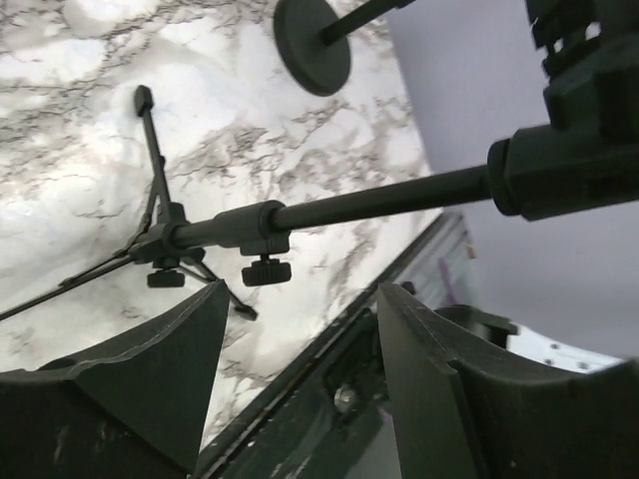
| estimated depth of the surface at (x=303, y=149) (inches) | 16 |
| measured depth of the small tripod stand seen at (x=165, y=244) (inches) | 9 |
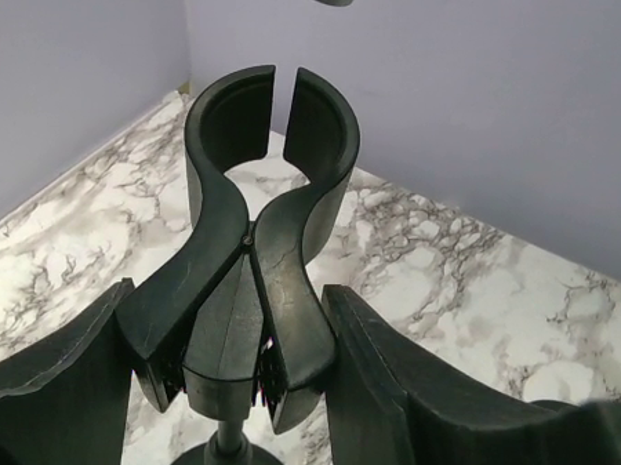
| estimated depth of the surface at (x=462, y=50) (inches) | 22 |
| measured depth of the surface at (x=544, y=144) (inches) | 22 |
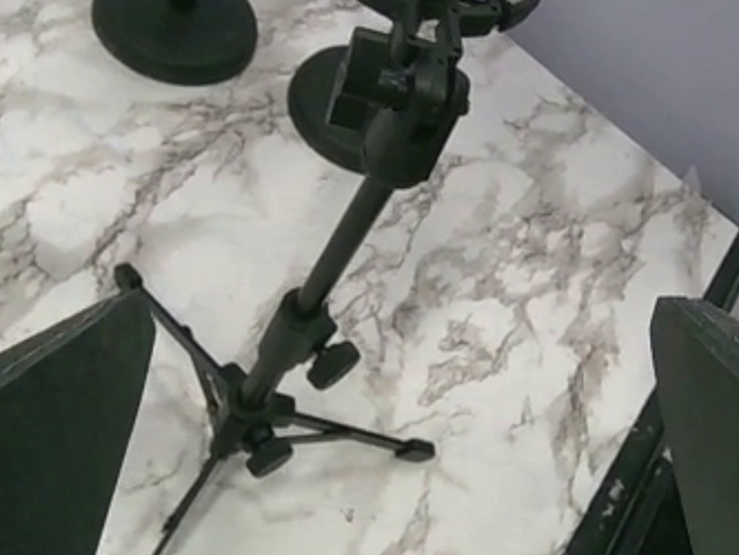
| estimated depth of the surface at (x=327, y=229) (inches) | 22 |
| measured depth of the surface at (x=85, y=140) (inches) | 21 |
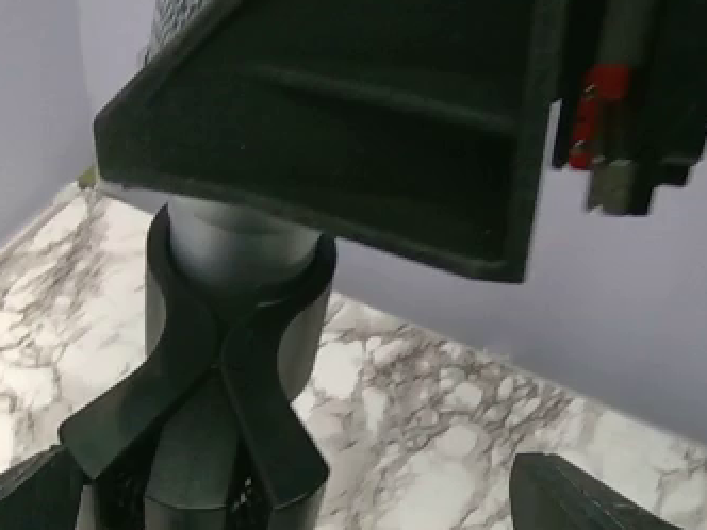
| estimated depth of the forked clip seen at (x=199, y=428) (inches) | 7 |
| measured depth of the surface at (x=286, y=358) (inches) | 8 |
